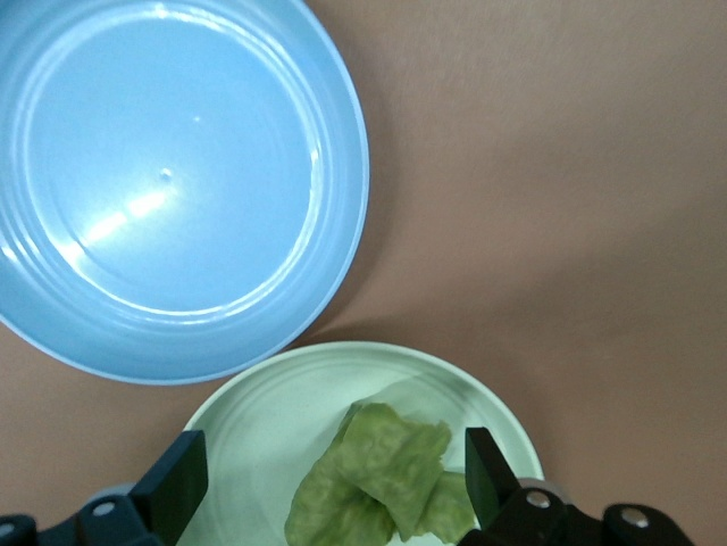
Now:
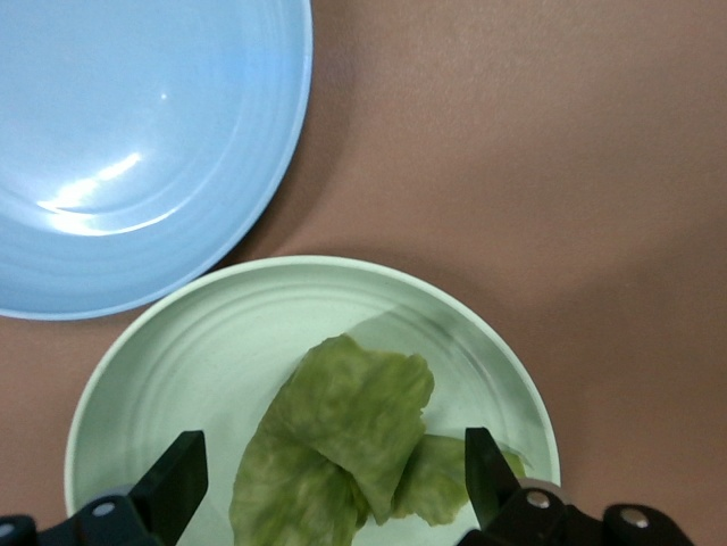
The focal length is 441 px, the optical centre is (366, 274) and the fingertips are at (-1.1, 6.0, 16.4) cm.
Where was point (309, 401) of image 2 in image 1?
[358, 454]
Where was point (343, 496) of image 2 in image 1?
[378, 521]
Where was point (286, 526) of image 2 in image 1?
[334, 543]
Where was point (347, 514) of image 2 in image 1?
[380, 535]
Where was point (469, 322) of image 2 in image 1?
[480, 392]
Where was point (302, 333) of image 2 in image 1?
[346, 391]
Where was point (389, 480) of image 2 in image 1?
[414, 511]
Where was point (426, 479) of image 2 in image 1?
[441, 507]
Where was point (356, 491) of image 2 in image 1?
[386, 517]
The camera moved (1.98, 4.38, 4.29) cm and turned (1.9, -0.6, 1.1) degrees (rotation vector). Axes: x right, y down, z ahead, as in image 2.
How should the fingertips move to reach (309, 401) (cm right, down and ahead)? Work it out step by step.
Same point in image 1: (358, 454)
Lens distortion: small
Without the rotation = (358, 454) rotated by (-1.9, 0.6, -1.1) degrees = (366, 471)
Parallax in y = 471 - 401 = 70 px
Pixels from centre = 471 - 274 = 197 px
Depth = (focal length * move down - pixels from centre * move ahead) / parallax = (441 * 4.38 - 197 * 4.29) / 70 = (1931.58 - 845.13) / 70 = 1086.45 / 70 = 15.5 cm
Right of the camera = (x - centre x) * depth / focal length = (309 - 366) * 15.5 / 441 = -2.0 cm
Down from the camera = (y - centre y) * depth / focal length = (401 - 274) * 15.5 / 441 = 4.5 cm
Offset = (right, down, depth) - fingertips = (-2.0, 4.5, 15.5) - (-1.1, 6.0, 16.4) = (-0.9, -1.5, -0.9) cm
If I closed now, would that point be between the fingertips? maybe
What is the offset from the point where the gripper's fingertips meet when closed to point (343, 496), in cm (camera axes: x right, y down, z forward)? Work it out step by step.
Same point in image 1: (378, 521)
Lens distortion: small
Without the rotation = (378, 521) rotated by (-1.9, 0.6, -1.1) degrees = (388, 540)
Parallax in x = 388 - 343 = 45 px
Pixels from centre = 388 - 366 = 22 px
Depth = (focal length * move right - pixels from centre * move ahead) / parallax = (441 * 1.98 - 22 * 4.29) / 45 = (873.18 - 94.38) / 45 = 778.8 / 45 = 17.3 cm
Right of the camera = (x - centre x) * depth / focal length = (343 - 366) * 17.3 / 441 = -0.9 cm
Down from the camera = (y - centre y) * depth / focal length = (496 - 274) * 17.3 / 441 = 8.7 cm
Offset = (right, down, depth) - fingertips = (-0.9, 8.7, 17.3) - (-1.1, 6.0, 16.4) = (0.2, 2.7, 0.9) cm
If I closed now, would that point be between the fingertips? no
